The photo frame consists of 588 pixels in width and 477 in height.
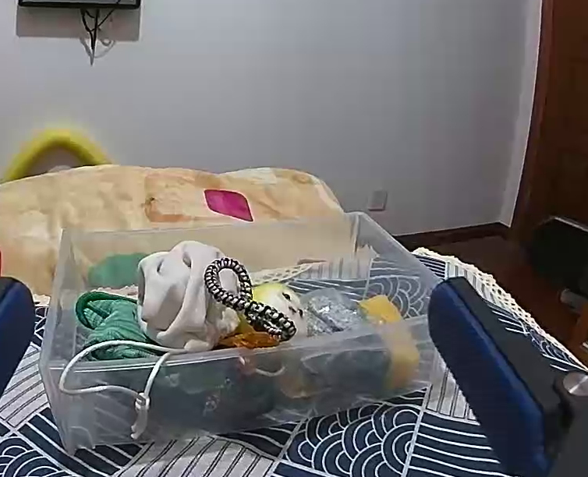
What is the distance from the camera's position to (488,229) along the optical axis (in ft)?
8.079

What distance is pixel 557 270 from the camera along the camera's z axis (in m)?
0.128

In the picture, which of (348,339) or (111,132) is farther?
(111,132)

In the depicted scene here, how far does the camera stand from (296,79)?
5.553 feet

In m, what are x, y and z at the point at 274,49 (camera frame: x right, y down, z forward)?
(-0.060, -0.669, 1.612)

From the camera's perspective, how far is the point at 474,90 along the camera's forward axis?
2.072m

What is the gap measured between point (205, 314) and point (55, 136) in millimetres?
1406

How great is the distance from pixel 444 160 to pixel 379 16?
0.748 m

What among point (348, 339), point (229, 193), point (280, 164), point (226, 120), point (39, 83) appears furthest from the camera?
point (280, 164)

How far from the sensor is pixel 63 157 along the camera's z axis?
1443 mm

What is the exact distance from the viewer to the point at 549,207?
2.158 metres

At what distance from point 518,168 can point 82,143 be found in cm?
207.9

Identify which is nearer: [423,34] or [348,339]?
[348,339]

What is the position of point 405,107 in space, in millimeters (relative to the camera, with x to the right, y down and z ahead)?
(483, -535, 1940)

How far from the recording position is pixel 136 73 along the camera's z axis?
145.4 cm

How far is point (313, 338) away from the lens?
10.44 inches

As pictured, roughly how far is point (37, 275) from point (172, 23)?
3.694 ft

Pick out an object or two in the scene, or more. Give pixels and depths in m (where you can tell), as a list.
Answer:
- white cord (108, 383)
- black-and-white braided hair tie (241, 294)
- clear plastic box (225, 411)
- white cloth (167, 294): 0.252 m
- yellow sponge (397, 337): 0.283 m
- beige blanket (155, 204): 0.803 m
